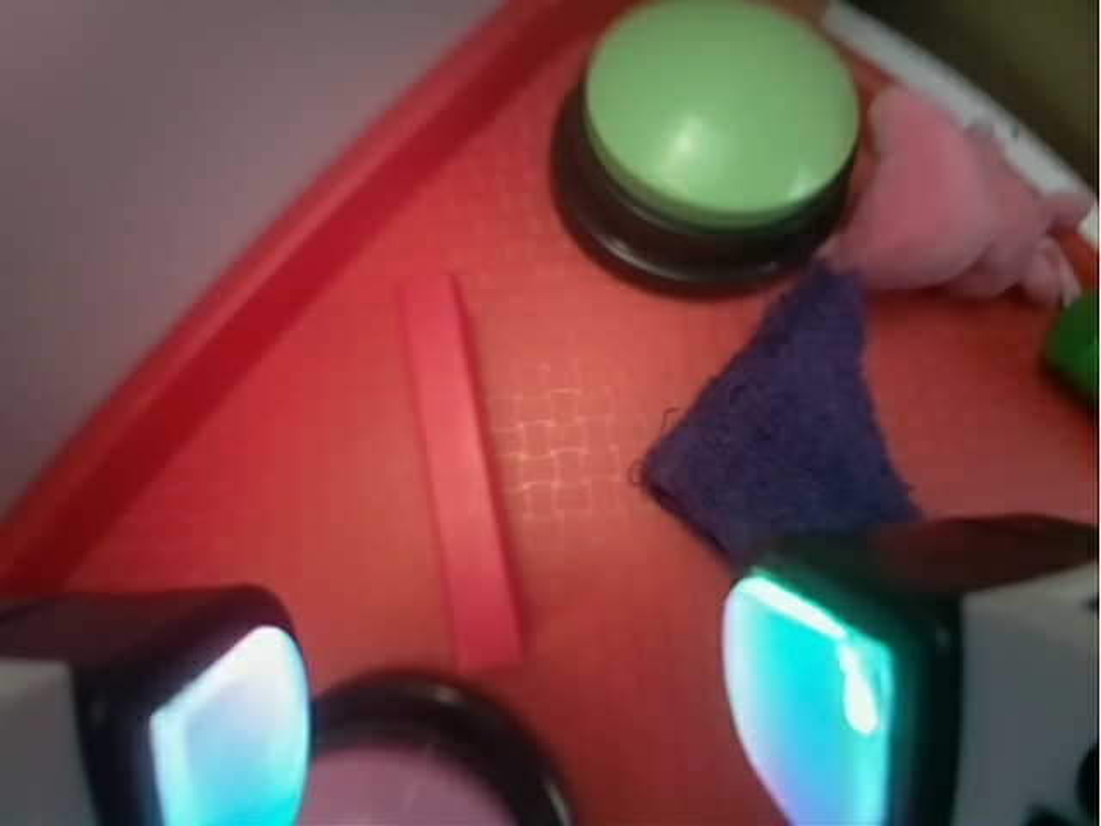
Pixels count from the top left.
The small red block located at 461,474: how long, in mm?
approximately 91 millimeters
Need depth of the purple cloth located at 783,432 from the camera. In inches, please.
approximately 5.5 inches
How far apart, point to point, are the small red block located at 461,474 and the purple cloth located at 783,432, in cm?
approximately 8.0 centimeters
